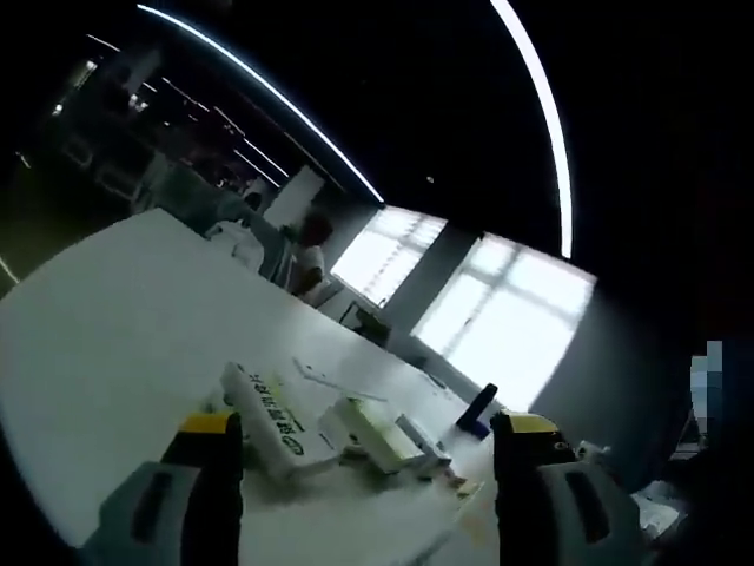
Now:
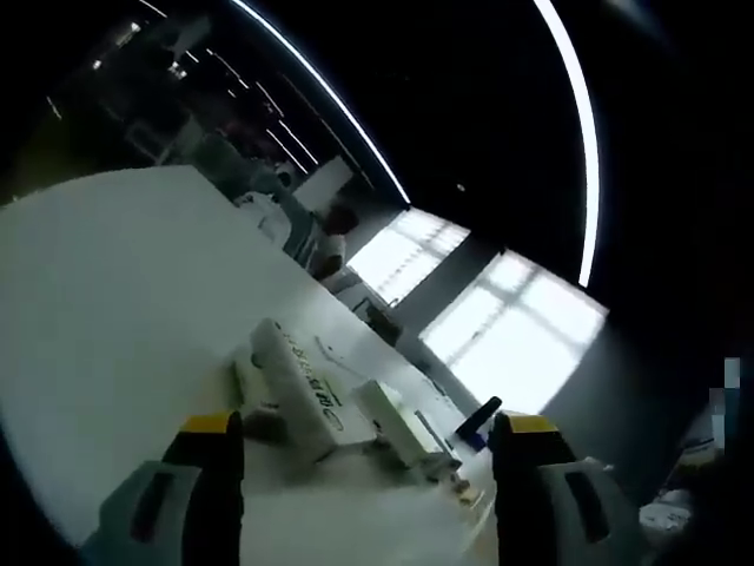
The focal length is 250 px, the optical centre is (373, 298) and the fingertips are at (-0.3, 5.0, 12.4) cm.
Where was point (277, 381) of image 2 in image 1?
[244, 416]
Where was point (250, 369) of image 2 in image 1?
[223, 407]
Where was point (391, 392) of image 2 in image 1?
[369, 403]
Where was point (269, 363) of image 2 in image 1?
[237, 402]
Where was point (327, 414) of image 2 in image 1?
[286, 441]
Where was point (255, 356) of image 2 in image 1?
[226, 396]
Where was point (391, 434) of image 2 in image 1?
[368, 445]
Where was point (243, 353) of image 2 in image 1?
[216, 394]
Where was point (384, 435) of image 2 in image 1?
[361, 447]
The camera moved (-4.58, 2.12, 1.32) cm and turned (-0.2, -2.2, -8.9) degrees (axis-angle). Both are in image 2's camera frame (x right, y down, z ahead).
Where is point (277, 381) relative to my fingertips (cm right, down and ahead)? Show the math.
Match in image 1: (244, 416)
Lens distortion: too large to triangulate
Estimated depth ≈ 16.7 cm
Right of the camera ≈ -7.1 cm
Down from the camera ≈ 6.1 cm
From the fingertips = (right, down, depth) − fingertips = (-7.1, 6.1, 16.7) − (-0.3, 5.0, 12.4) = (-6.8, 1.1, 4.3) cm
Is that point where the fingertips would close? no
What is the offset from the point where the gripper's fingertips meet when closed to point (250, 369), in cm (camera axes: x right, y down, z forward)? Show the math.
Match in image 1: (223, 407)
Lens distortion: too large to triangulate
Estimated depth ≈ 16.8 cm
Right of the camera ≈ -9.4 cm
Down from the camera ≈ 5.4 cm
From the fingertips = (right, down, depth) − fingertips = (-9.4, 5.4, 16.8) − (-0.3, 5.0, 12.4) = (-9.1, 0.4, 4.4) cm
Is that point where the fingertips would close? no
